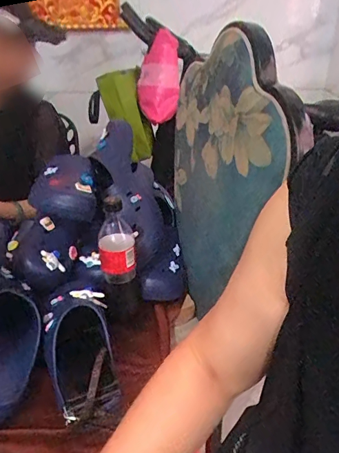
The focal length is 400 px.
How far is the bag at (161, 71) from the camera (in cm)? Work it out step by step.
Edge pixels: (159, 29), (159, 124)
Actual size ~ 28.1 cm
Size in the image = 124 - 29 = 95 px
Distance from the camera = focal length * actual size / size in the image = 400 * 28.1 / 95 = 118.3 cm
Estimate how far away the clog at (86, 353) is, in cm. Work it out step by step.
Edge pixels: (70, 282), (95, 424)
Actual size ~ 22.9 cm
Size in the image = sqrt((95 - 70)**2 + (424 - 282)**2) = 144 px
Distance from the camera = focal length * actual size / size in the image = 400 * 22.9 / 144 = 63.6 cm
